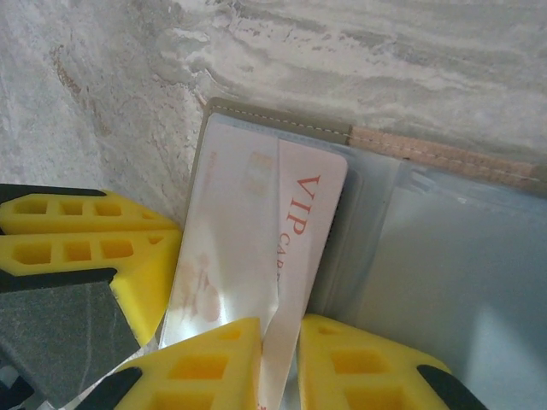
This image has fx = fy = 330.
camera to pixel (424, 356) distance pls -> It's roughly 6.6 cm from the lens.
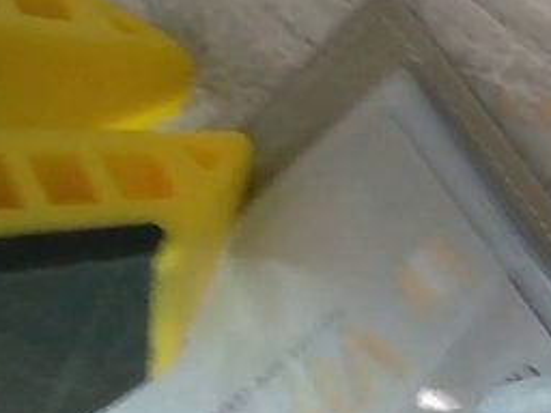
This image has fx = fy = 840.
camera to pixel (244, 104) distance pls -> It's roughly 16.6 cm from the lens.
